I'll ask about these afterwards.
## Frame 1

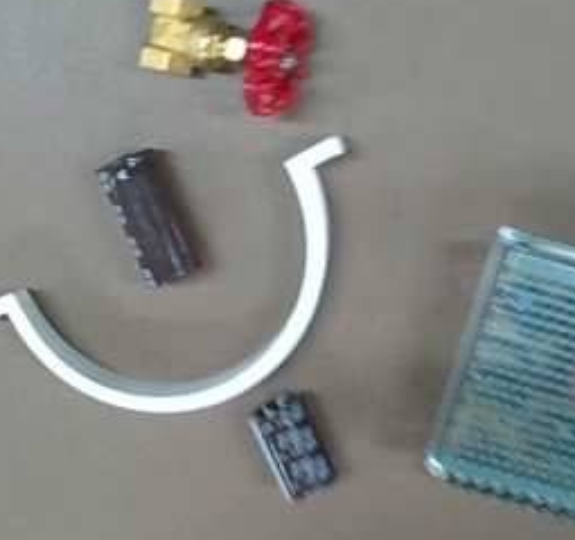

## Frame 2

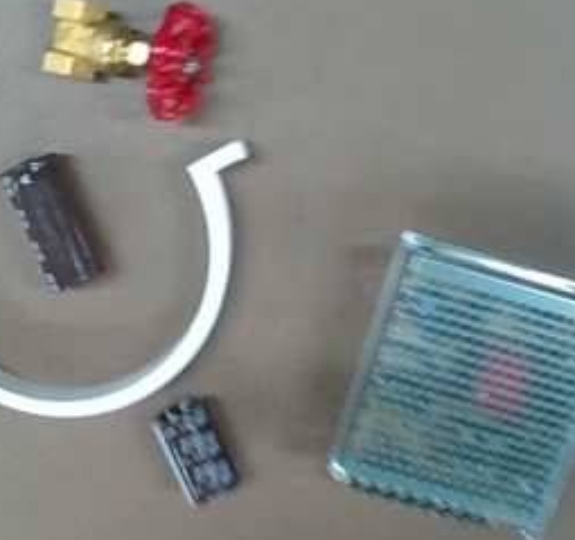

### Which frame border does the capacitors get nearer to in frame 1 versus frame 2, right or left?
right

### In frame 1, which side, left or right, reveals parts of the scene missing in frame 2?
left

